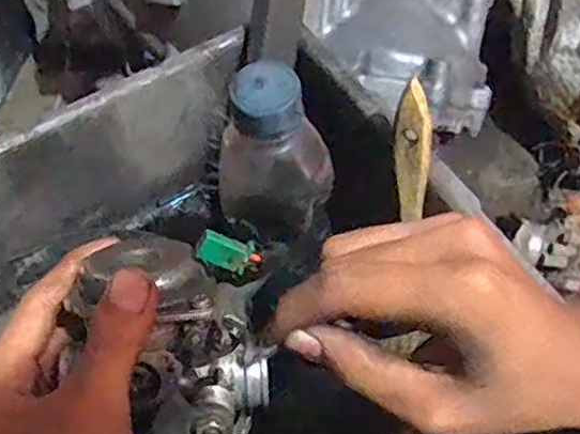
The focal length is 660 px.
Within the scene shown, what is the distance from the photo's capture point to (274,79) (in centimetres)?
30.2

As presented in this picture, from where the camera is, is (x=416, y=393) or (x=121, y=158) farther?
(x=121, y=158)

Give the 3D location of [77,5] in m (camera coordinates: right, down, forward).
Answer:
(-0.322, -0.312, 1.036)

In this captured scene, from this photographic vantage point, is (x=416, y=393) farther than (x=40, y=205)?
No

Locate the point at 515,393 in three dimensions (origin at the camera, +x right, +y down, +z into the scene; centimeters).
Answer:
(8.1, 6.5, 23.7)

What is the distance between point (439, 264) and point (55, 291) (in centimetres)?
16.0

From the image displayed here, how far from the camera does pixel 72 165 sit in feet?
1.54

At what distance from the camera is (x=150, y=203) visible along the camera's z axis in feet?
1.72

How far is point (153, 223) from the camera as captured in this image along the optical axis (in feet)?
1.76

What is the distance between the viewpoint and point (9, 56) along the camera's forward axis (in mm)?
1060

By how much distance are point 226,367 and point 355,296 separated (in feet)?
0.24

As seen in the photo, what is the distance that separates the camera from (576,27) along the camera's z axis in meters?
0.88

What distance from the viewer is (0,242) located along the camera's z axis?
0.46 meters

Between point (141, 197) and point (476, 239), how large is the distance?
13.08 inches

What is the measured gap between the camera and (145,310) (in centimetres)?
23.1

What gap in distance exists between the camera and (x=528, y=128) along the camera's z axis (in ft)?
3.30

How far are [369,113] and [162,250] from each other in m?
0.22

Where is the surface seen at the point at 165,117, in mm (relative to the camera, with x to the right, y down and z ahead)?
(-90, -69, 482)

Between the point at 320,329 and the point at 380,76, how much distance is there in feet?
1.47

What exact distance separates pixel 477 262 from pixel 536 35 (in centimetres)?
79.4
